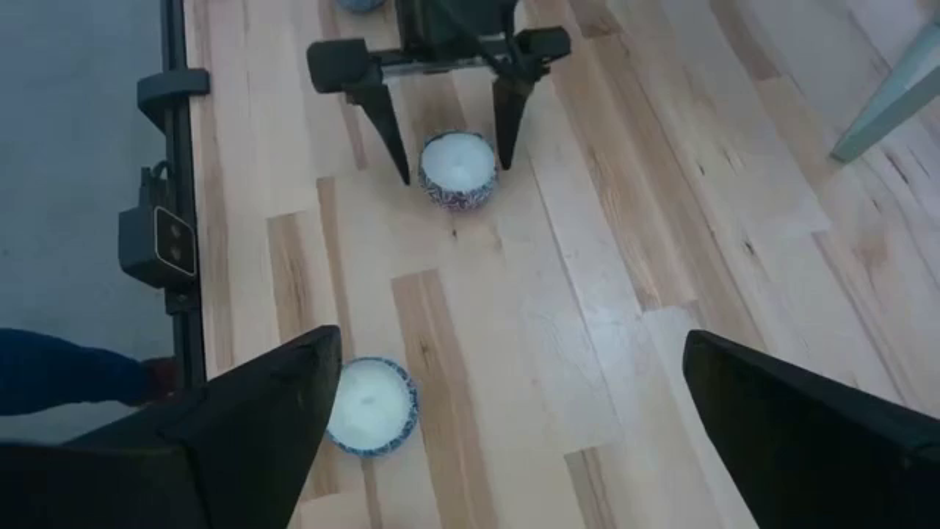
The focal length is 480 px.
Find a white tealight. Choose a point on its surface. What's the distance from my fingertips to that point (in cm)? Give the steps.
Where the fingertips would meet: at (517, 347), depth: about 10.9 cm
White tealight: at (373, 397), depth: about 30.2 cm
Ahead = object depth - fingertip depth = 30.2 - 10.9 = 19.3 cm
Right of the fingertips: about -7.3 cm
Down from the fingertips: about 6.4 cm
Straight-line distance = sqrt(ahead^2 + right^2 + down^2) = sqrt(19.3^2 + (-7.3)^2 + 6.4^2) = 21.6 cm
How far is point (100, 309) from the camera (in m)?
1.181
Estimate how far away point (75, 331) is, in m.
1.162
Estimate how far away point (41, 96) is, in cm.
139.5
